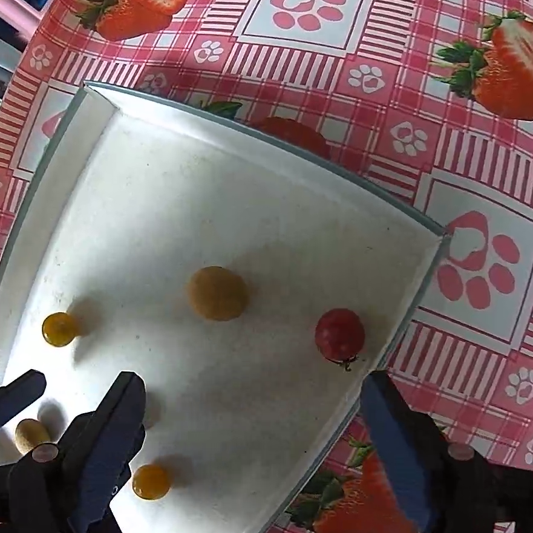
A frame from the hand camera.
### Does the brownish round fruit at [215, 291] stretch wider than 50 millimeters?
No.

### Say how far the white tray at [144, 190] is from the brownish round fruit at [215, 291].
Approx. 81 millimeters.

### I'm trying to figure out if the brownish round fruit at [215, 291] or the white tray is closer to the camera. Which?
The brownish round fruit.

